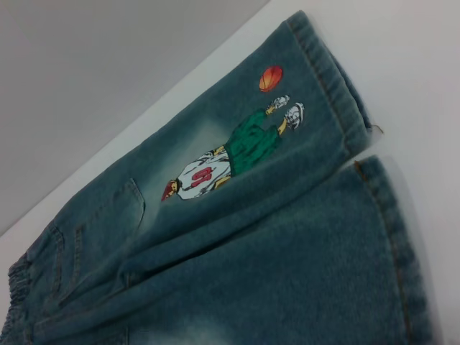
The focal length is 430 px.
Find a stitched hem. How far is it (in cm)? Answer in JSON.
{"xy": [346, 103], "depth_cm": 32.7}
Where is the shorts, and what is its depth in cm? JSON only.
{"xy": [295, 253], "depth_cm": 30.3}
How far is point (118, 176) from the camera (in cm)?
55.8
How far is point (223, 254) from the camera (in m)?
0.35
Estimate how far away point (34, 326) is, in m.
0.51
